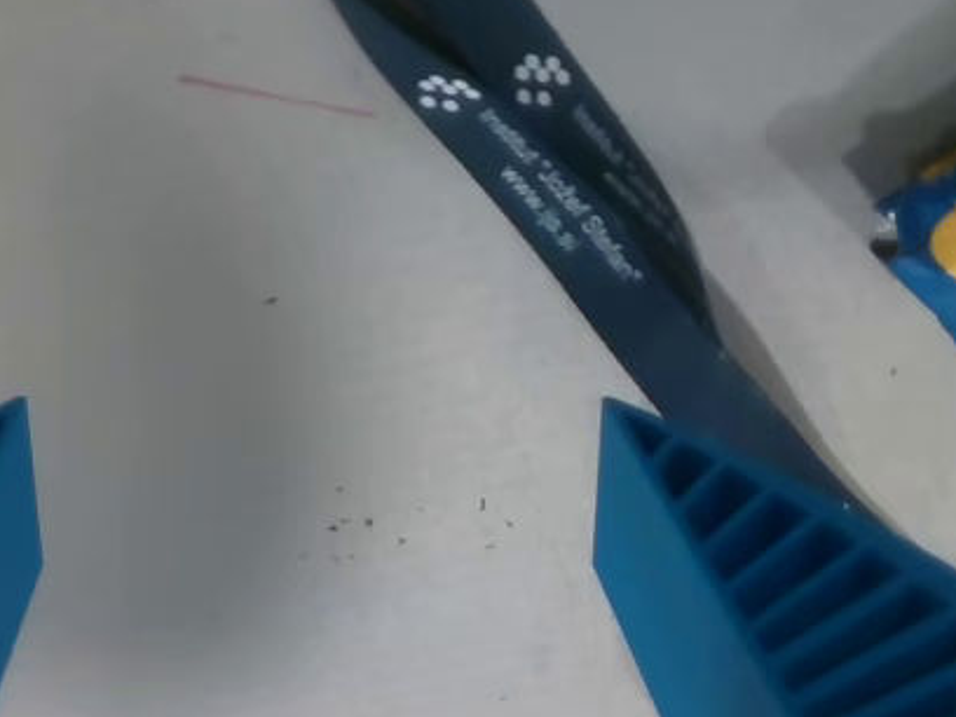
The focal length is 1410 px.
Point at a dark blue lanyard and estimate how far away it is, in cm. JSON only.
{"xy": [434, 3], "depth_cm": 30.3}
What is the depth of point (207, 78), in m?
0.32
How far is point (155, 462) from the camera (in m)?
0.36
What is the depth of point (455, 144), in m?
0.32
